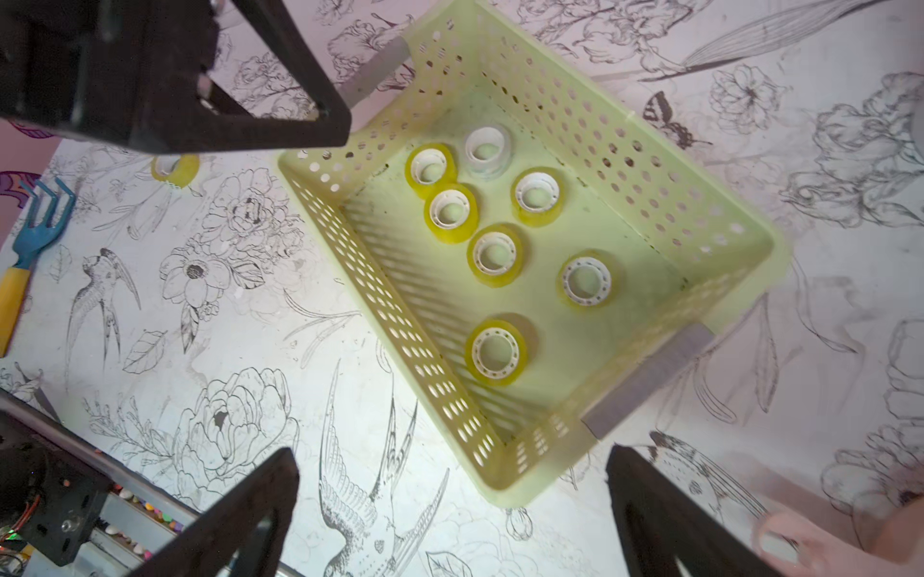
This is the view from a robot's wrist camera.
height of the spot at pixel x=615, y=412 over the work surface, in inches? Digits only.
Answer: 3.2
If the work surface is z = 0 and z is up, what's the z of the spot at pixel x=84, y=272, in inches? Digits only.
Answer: 0.0
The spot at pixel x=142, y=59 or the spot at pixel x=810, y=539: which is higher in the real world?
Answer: spot at pixel x=142, y=59
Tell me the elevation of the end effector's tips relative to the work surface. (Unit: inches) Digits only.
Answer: 6.9
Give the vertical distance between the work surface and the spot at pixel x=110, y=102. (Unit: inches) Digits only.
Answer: 9.1
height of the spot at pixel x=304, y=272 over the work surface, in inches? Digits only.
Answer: 0.0
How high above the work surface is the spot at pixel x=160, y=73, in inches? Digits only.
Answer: 8.9
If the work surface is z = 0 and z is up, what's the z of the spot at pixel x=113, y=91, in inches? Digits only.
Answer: 9.1
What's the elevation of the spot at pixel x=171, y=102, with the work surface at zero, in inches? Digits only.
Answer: 8.7
